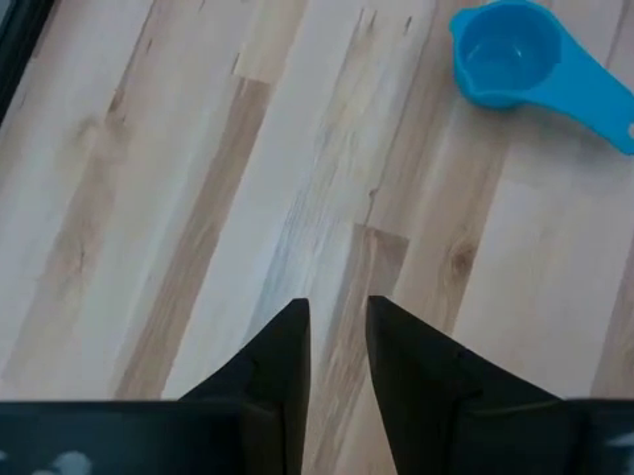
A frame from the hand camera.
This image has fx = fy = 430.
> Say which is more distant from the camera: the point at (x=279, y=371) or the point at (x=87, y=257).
Farther: the point at (x=87, y=257)
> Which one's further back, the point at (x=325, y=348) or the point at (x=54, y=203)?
The point at (x=54, y=203) is further.
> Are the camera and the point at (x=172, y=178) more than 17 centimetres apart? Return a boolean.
True
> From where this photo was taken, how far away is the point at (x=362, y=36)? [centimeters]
32.7 centimetres.
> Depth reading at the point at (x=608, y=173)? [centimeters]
Approximately 28.8 centimetres.
